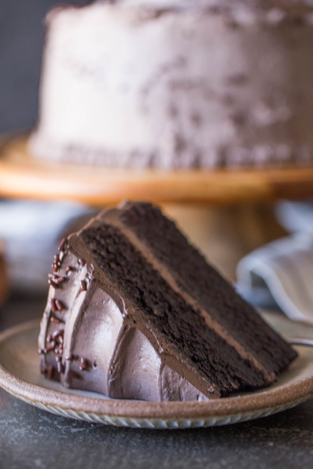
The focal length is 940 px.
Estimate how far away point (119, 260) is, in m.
0.432
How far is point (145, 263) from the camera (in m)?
0.453
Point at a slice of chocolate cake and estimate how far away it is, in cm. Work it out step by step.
Pixel: (151, 317)
Edges: (53, 272), (277, 373)
Size in pixels = √((277 - 53)² + (373 - 272)²) = 246 px
True size ≈ 11.0 cm
Distance from the camera = focal length · true size / size in pixels = 940 · 11.0 / 246 = 42.0 cm
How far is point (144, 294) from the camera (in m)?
0.424
